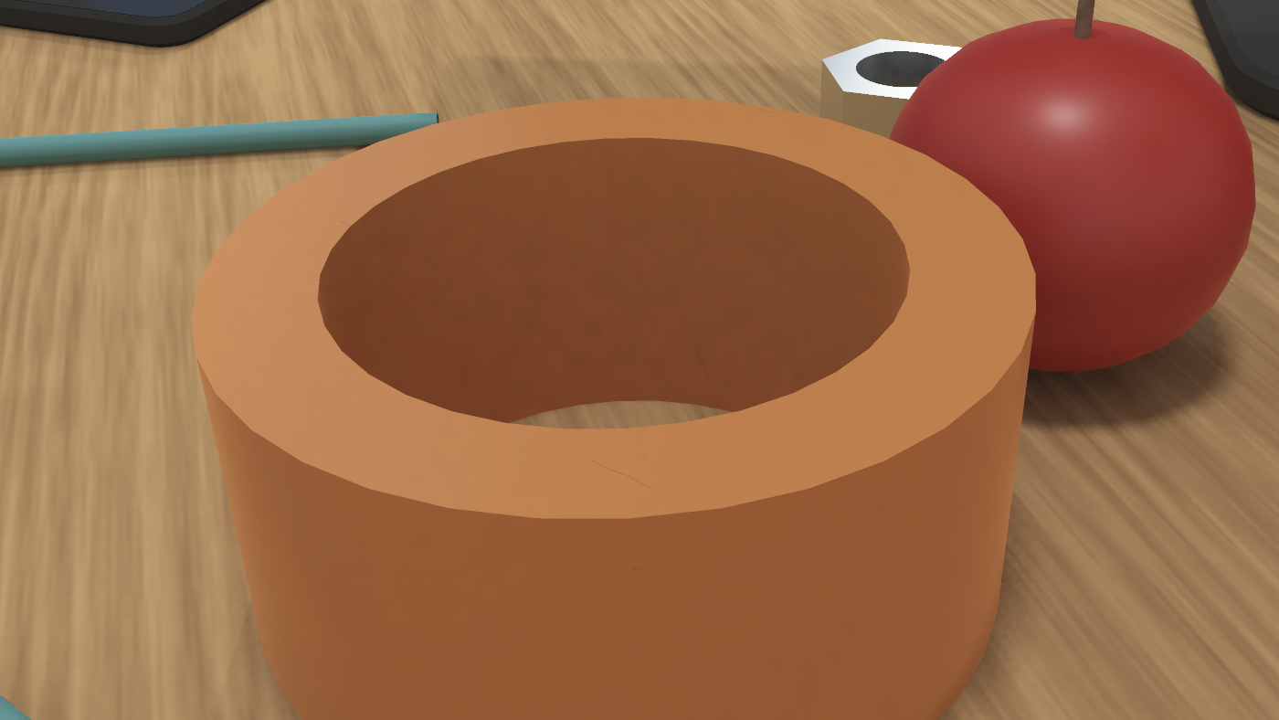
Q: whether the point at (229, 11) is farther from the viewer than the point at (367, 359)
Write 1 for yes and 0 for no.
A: 1
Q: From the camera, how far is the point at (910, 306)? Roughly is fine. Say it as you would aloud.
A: seven inches
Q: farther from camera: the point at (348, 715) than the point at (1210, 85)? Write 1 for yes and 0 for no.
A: 0
